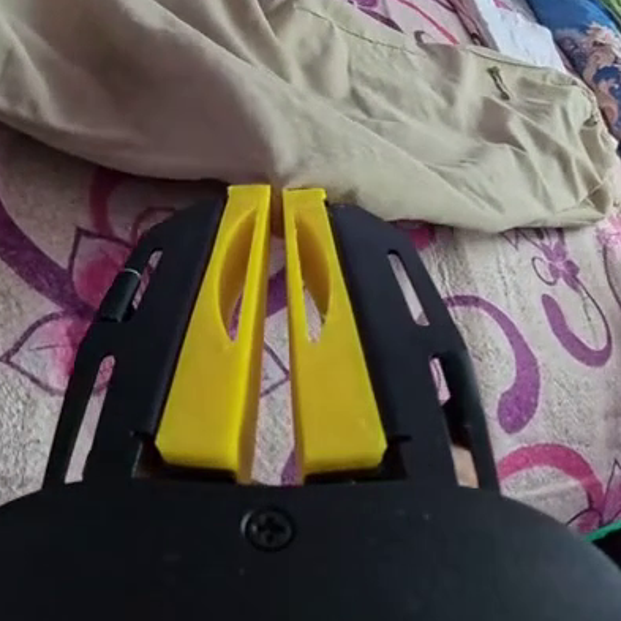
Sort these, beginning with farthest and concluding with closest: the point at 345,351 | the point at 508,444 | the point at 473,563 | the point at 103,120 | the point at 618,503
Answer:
1. the point at 618,503
2. the point at 508,444
3. the point at 103,120
4. the point at 345,351
5. the point at 473,563

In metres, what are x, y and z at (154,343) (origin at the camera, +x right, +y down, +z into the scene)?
(-0.029, 0.007, 0.081)

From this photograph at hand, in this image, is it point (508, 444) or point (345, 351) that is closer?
point (345, 351)

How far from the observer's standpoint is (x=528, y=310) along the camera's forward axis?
1.511 feet

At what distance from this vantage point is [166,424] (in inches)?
2.83

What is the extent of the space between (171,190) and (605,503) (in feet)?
1.885

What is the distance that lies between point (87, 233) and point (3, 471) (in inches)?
6.01

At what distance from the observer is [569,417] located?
0.432 meters

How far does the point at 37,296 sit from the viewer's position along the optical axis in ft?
0.757

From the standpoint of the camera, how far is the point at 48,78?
24.1 cm

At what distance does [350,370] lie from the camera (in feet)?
0.263

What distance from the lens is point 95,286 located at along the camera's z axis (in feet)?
0.827

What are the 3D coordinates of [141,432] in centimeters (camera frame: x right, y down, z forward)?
(-2.7, 2.1, 7.0)

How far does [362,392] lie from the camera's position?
0.254 feet

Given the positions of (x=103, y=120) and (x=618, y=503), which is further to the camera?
(x=618, y=503)

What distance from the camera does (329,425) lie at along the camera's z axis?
7.4cm

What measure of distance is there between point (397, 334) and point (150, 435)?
0.047 meters

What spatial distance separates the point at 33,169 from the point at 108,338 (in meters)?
0.242

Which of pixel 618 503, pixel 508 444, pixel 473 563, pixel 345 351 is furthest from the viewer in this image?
pixel 618 503

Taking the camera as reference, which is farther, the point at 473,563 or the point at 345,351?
the point at 345,351

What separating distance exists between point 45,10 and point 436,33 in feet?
2.217

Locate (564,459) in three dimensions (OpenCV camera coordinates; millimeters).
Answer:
(258, 166, 418)

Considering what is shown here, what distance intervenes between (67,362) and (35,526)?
206 millimetres
